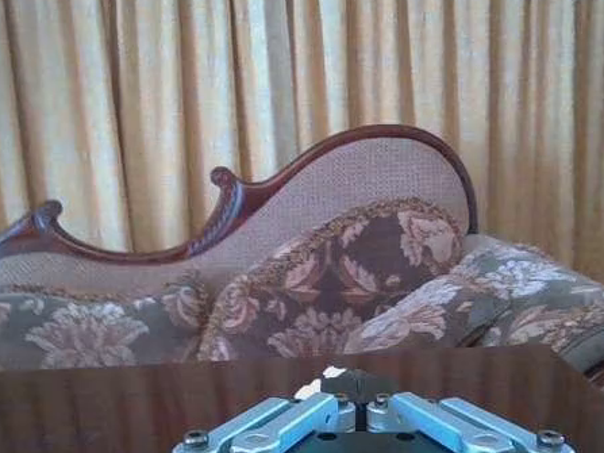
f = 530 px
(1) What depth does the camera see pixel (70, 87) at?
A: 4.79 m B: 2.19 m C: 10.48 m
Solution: B
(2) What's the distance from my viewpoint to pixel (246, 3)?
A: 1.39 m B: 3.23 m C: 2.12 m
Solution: C
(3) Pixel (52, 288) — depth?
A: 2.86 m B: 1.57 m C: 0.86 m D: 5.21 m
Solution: B
